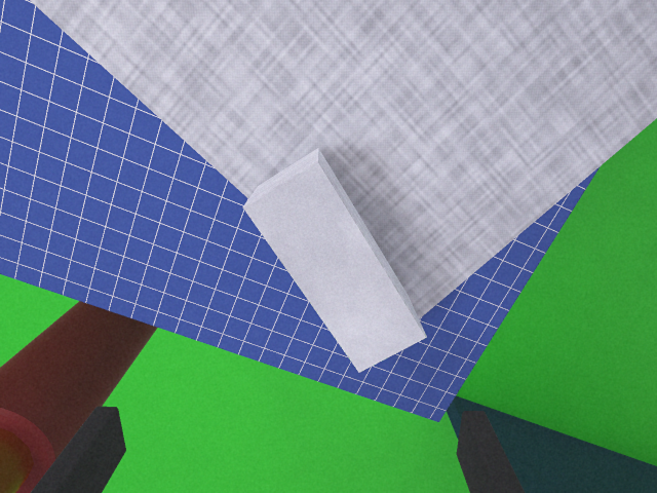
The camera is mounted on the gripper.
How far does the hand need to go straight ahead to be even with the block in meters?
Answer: 0.115 metres.
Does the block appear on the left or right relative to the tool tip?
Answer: Right.
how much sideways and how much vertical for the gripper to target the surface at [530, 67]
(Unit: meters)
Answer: Right 0.130 metres, up 0.106 metres.
